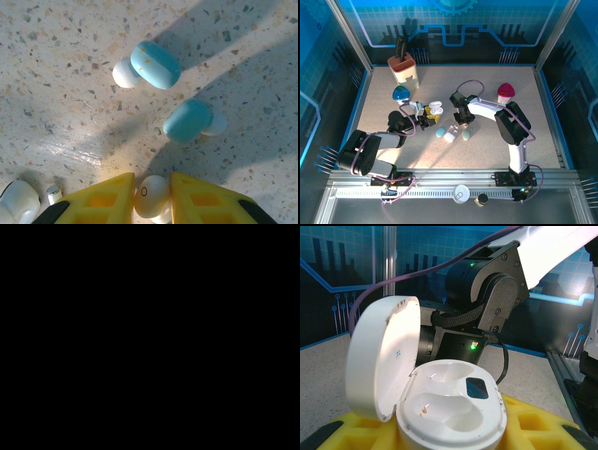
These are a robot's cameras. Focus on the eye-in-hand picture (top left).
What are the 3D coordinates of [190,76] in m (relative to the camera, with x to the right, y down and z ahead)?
(0.019, -0.017, 0.082)

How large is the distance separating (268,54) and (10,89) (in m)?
0.118

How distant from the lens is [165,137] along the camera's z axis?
9.0 cm

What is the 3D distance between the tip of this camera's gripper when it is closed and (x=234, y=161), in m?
0.044

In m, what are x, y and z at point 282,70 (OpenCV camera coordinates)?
(0.060, -0.020, 0.081)

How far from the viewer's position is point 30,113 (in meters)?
0.087

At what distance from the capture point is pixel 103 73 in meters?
0.082

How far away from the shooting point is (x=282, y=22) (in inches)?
3.01

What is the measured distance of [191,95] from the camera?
8.5 centimetres

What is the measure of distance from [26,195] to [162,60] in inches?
3.68

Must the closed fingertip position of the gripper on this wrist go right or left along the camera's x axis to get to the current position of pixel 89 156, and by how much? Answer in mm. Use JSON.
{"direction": "left", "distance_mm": 32}

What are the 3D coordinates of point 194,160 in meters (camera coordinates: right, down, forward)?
(0.023, 0.024, 0.093)

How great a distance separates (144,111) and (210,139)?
3.5 cm

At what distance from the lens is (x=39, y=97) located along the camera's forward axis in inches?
3.35

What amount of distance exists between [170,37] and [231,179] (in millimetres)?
78

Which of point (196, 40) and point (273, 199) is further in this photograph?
point (273, 199)

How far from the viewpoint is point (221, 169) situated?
0.311ft

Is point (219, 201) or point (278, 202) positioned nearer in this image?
point (219, 201)

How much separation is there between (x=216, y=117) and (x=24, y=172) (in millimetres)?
101

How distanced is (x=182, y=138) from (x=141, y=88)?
0.029 meters

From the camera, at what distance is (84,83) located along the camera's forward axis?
0.273 feet

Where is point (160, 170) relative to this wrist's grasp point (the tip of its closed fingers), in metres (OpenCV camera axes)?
(0.004, -0.005, 0.002)

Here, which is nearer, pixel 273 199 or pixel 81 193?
pixel 81 193

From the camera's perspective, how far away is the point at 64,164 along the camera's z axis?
94mm
